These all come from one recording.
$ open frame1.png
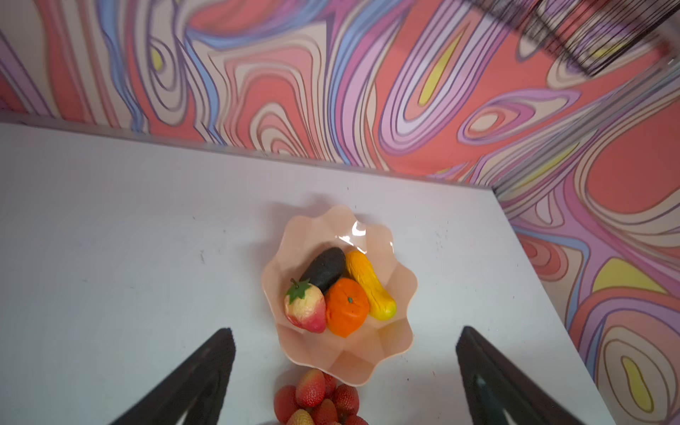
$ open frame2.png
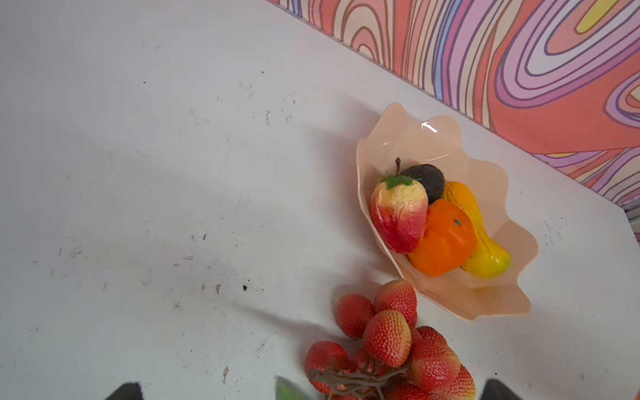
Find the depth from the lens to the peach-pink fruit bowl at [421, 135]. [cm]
Approximately 44.9 centimetres
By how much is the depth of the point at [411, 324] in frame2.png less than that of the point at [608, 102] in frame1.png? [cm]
26.6 centimetres
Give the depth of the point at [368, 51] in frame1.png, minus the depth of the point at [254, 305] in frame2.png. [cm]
12.5 centimetres
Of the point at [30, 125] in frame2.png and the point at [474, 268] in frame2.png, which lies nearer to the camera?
The point at [30, 125] in frame2.png
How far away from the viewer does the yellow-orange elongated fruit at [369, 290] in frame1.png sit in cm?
Approximately 38.5 centimetres
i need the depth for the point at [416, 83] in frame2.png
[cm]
Approximately 63.6 centimetres
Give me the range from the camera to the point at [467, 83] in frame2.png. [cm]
Approximately 62.7 centimetres
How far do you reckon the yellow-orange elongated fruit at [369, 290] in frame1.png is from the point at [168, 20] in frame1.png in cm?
Approximately 47.9 centimetres
